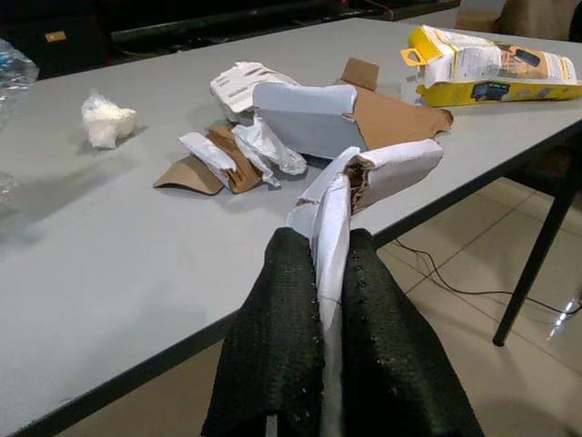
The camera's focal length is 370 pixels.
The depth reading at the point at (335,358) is 6 centimetres.
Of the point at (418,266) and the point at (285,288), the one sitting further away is the point at (418,266).
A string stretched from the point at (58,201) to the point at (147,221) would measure 9 centimetres.
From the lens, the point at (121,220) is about 28 centimetres away.
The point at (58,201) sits 31 centimetres from the camera.
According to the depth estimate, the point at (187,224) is 27 centimetres from the camera.
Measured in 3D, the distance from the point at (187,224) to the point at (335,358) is 23 centimetres.
